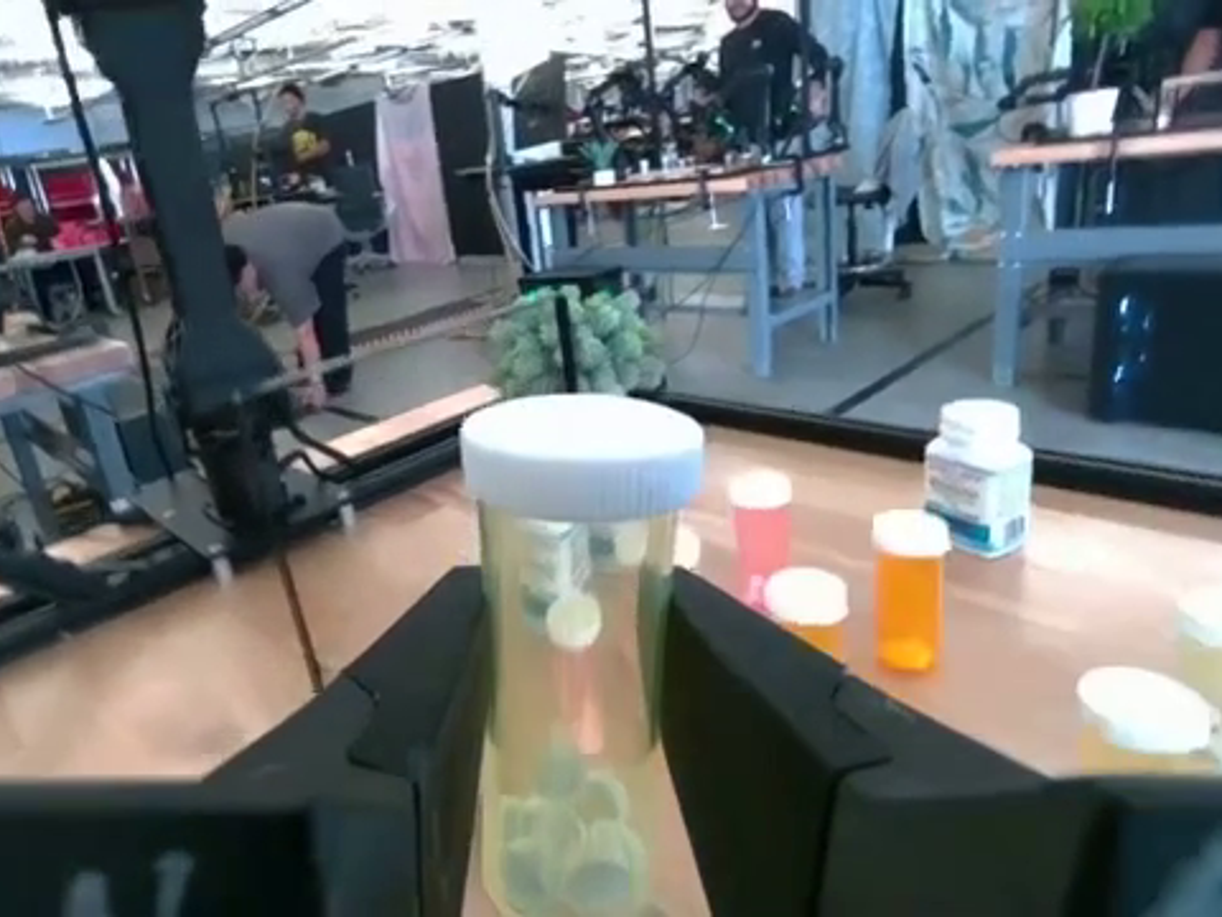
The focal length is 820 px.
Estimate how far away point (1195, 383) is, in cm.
266.4
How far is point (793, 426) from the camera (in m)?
0.69
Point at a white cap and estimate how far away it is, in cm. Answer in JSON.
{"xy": [571, 457], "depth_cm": 8.0}
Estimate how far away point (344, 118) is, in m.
4.93
